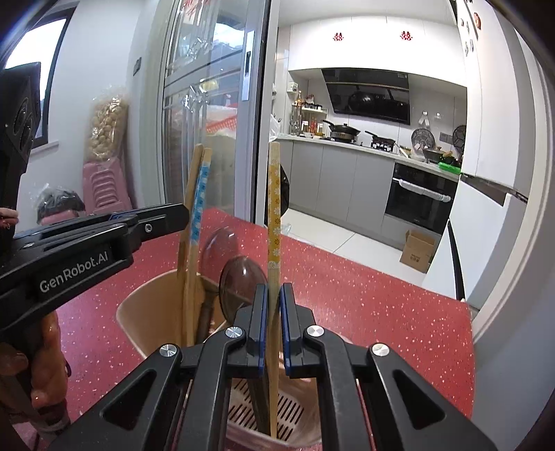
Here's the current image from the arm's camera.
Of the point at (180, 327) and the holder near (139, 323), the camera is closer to the holder near (139, 323).
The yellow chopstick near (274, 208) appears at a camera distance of 5 inches.
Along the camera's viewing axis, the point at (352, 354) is 3 inches out.
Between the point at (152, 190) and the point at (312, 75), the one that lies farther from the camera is the point at (312, 75).
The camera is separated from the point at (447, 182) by 47 inches.
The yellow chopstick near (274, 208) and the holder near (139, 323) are 5 inches apart.
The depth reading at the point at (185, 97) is 27 inches.
